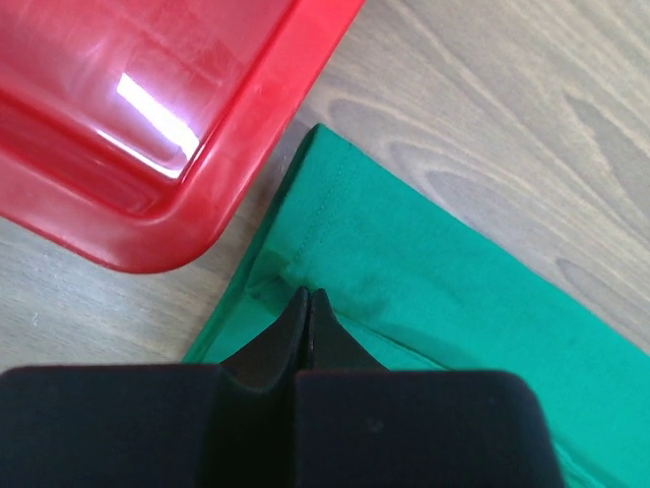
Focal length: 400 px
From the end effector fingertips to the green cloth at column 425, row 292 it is 2.9 inches.
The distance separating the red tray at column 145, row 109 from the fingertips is 3.8 inches.
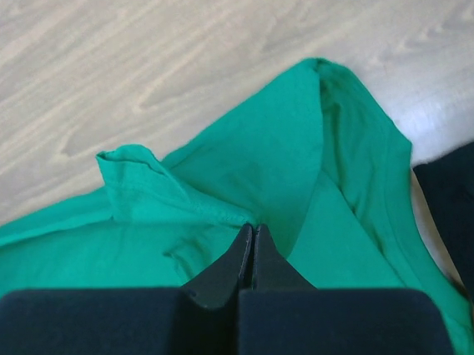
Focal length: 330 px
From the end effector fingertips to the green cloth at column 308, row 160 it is 4.8 inches.
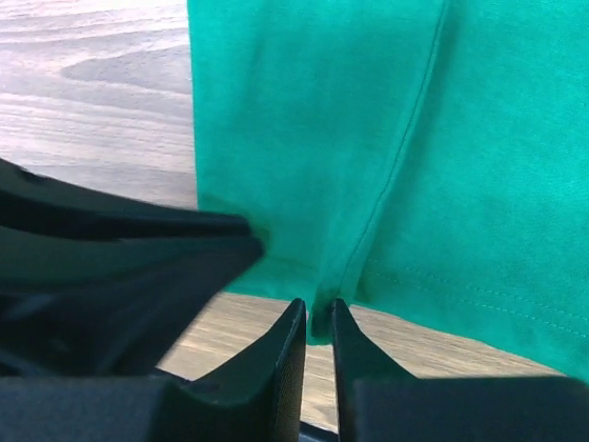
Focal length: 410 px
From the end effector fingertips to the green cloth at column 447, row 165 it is 2.7 inches.
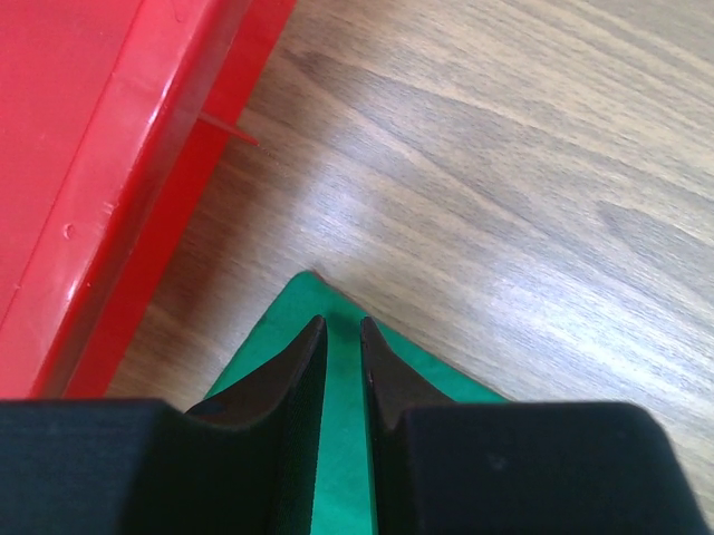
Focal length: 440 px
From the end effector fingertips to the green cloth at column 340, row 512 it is 3.3 inches.
